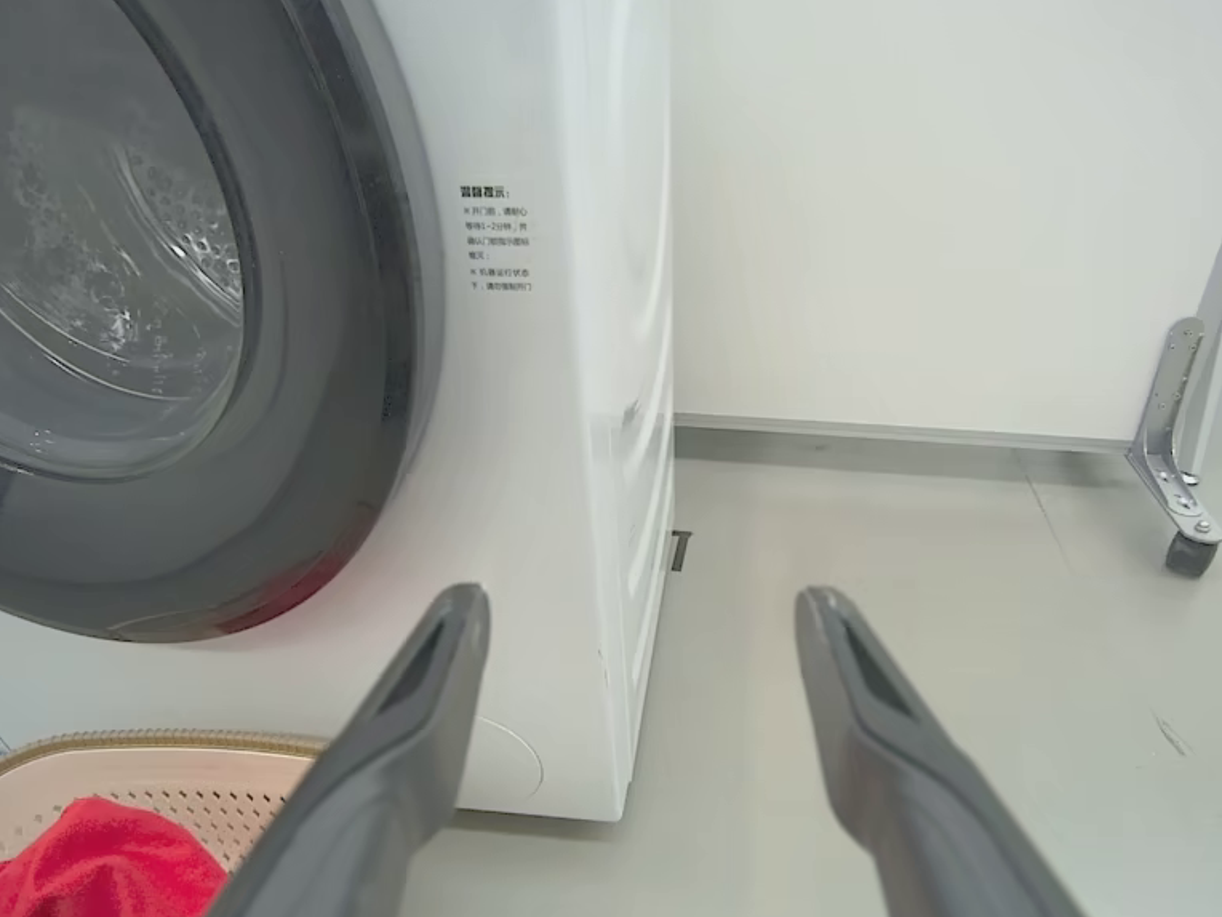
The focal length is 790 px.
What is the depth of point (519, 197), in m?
0.327
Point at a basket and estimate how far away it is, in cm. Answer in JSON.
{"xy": [216, 780], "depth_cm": 51.4}
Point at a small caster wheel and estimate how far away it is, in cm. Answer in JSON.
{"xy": [1190, 556], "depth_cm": 81.3}
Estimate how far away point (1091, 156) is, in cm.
75.7
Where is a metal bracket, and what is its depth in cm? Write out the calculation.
Position in the image: (1155, 463)
Endpoints: (1162, 350), (1179, 532)
Span in the image = √((1179 − 1162)² + (532 − 350)²) = 183 px
True span ≈ 20.5 cm
Distance from the camera = focal length × true span / span in the image = 790 × 20.5 / 183 = 88.5 cm
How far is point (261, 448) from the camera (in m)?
0.385
